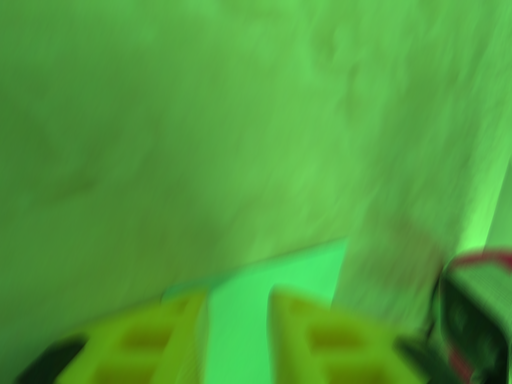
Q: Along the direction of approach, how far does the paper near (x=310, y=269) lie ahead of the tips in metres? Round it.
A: 0.04 meters
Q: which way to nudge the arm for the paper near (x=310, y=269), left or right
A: right
